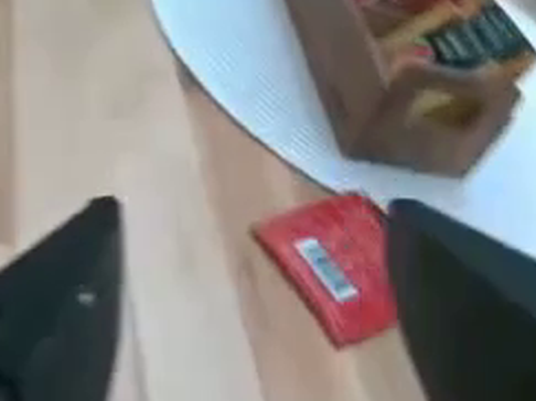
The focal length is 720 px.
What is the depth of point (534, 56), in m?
0.371
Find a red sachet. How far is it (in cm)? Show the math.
Location: (325, 241)
Edges: (311, 205), (360, 340)
Span in pixels = √((360 - 311)² + (340 - 205)²) = 144 px
Physical span ≈ 6.6 cm
Distance = focal length · physical span / span in pixels = 720 · 6.6 / 144 = 33.0 cm
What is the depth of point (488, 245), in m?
0.088
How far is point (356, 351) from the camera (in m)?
0.288
